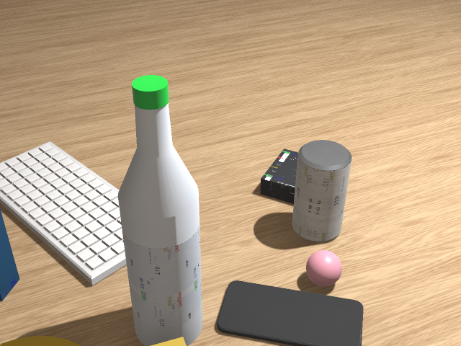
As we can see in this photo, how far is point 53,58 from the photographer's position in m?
1.240

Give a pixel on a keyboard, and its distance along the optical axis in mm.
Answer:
(65, 209), 812 mm

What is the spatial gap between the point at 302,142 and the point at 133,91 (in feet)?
1.733

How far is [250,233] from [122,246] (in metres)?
0.169

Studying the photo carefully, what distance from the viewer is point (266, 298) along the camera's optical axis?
695mm

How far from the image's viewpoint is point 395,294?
0.713 meters

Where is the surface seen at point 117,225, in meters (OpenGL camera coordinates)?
(-0.149, -0.069, -0.785)

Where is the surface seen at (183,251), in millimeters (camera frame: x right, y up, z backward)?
(-45, -74, -570)

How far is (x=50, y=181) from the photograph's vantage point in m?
0.864

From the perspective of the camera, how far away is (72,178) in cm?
87.1

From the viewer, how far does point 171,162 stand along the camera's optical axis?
53.2cm

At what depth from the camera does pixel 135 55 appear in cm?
125.7

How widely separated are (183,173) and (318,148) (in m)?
0.255

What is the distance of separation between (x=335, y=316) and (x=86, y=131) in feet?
1.784

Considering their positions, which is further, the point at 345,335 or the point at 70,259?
the point at 70,259

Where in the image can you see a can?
[320,189]

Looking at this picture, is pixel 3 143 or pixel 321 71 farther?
pixel 321 71

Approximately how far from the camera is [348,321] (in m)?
0.669

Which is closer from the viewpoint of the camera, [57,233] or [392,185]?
[57,233]
